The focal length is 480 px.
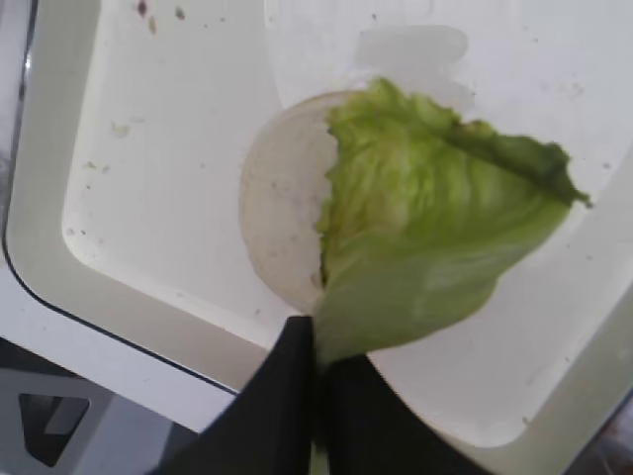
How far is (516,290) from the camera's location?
7.88 inches

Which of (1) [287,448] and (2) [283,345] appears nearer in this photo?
(1) [287,448]

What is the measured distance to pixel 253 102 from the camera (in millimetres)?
195

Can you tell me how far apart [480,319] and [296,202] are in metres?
0.094

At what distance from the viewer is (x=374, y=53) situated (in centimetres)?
18.1

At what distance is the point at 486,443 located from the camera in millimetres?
227

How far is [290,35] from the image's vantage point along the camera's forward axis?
0.603ft

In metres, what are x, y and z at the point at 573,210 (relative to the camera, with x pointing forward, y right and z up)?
(0.186, 0.097, 0.005)

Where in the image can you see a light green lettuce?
(435, 238)

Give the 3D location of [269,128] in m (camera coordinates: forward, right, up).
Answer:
(0.196, -0.020, 0.038)

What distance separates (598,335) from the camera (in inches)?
7.87

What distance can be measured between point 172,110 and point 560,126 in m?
0.151

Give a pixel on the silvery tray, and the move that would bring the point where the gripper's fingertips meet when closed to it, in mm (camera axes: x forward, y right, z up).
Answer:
[159, 178], offset (94, -70, 52)

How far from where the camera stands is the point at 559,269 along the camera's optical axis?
0.194 metres

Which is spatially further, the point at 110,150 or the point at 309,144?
the point at 110,150

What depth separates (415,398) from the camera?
225 mm

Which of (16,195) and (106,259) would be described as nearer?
(16,195)

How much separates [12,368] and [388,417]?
1.319ft

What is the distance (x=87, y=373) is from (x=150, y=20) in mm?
184
